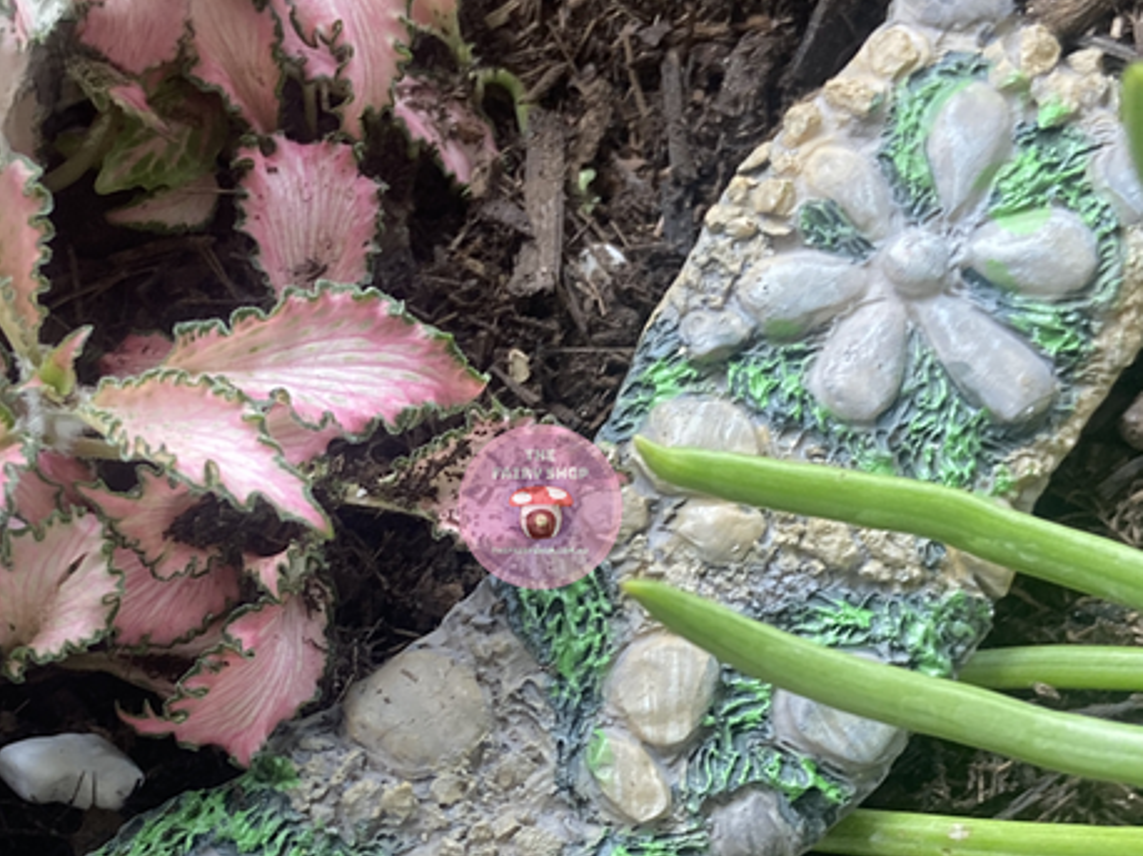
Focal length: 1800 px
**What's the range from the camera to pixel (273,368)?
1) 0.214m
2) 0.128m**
1

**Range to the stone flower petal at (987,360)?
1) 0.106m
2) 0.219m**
2

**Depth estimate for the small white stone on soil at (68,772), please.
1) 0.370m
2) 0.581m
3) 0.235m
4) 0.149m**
3

